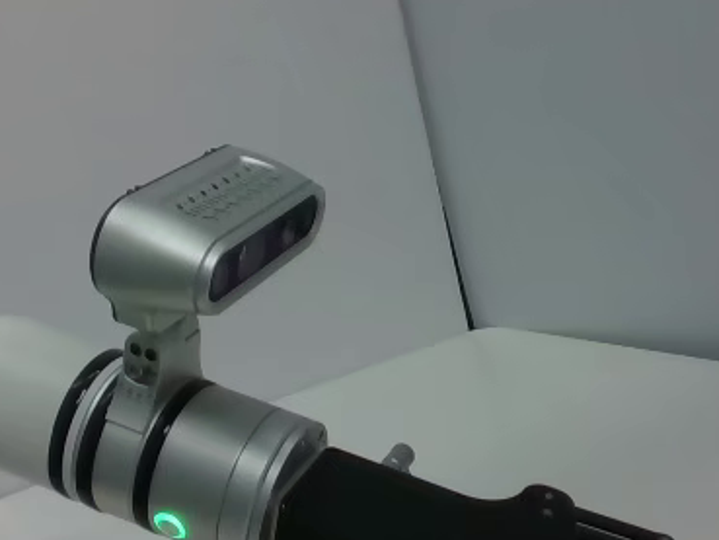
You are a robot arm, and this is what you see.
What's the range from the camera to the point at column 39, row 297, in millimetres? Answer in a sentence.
The picture puts the point at column 39, row 297 at a depth of 836 mm.
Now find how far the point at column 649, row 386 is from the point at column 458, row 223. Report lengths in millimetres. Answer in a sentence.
Measured in 3D, the distance from the point at column 458, row 223 to the point at column 649, row 386 is 282 mm.
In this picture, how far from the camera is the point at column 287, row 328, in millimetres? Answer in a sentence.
Relative to the camera, the point at column 287, row 328 sits at a depth of 916 mm.
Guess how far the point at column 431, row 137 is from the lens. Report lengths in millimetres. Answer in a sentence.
The depth at the point at column 431, row 137 is 962 mm.
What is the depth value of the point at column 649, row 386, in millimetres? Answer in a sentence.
The point at column 649, row 386 lies at roughly 727 mm from the camera.
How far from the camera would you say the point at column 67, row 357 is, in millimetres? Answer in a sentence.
In this image, the depth of the point at column 67, row 357 is roughly 421 mm.
